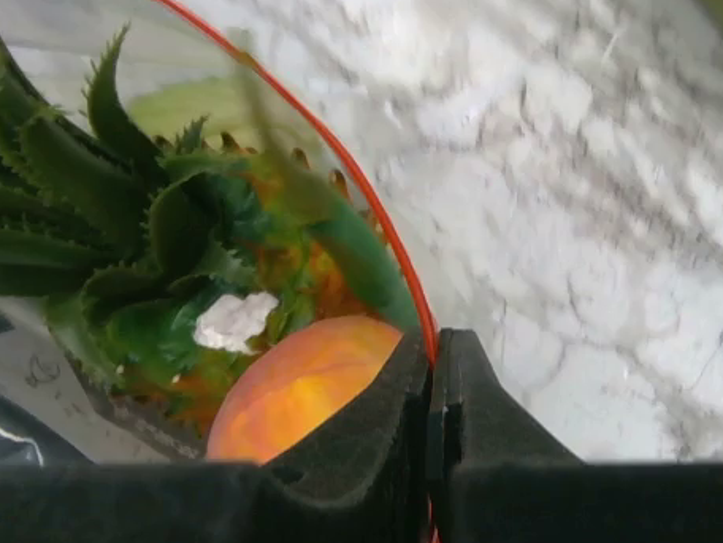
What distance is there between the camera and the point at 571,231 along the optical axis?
38.0 cm

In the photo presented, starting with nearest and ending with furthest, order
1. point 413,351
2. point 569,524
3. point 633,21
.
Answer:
point 569,524 < point 413,351 < point 633,21

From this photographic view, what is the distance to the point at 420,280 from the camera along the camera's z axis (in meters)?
0.394

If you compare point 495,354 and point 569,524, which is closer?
point 569,524

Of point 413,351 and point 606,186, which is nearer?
point 413,351

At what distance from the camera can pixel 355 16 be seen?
1.302ft

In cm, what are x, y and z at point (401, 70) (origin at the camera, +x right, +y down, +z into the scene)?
(2.4, -11.5, 39.3)

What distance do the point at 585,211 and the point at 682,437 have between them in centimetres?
14.1

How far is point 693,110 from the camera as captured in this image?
0.364m

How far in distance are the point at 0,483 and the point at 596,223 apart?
374mm

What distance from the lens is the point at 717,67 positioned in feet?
1.183

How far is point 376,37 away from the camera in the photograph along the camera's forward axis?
395mm

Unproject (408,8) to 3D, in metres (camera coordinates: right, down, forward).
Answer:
(0.027, -0.151, 0.391)

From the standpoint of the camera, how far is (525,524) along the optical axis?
0.032 meters

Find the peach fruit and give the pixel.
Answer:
(297, 385)

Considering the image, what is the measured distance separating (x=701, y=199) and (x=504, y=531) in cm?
38.4

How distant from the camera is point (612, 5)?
1.214ft

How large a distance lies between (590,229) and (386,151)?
0.126 metres
